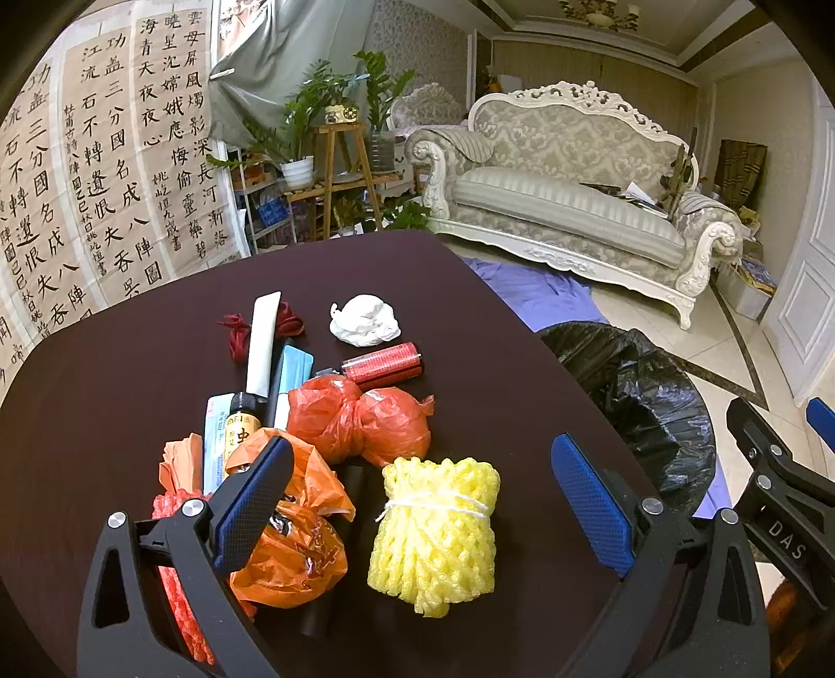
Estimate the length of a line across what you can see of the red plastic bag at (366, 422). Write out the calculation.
Physical size ≈ 7.0 cm
Endpoints: (289, 415), (428, 428)
Size in the image = √((428 − 289)² + (428 − 415)²) = 140 px
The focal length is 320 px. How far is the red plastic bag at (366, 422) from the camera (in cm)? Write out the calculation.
Distance = focal length × physical size / size in the image = 320 × 7.0 / 140 = 16.0 cm
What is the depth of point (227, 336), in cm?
25.1
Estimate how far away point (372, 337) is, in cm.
23.3
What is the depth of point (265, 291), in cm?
30.6
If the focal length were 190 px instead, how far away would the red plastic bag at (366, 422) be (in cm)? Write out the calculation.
Distance = focal length × physical size / size in the image = 190 × 7.0 / 140 = 9.5 cm
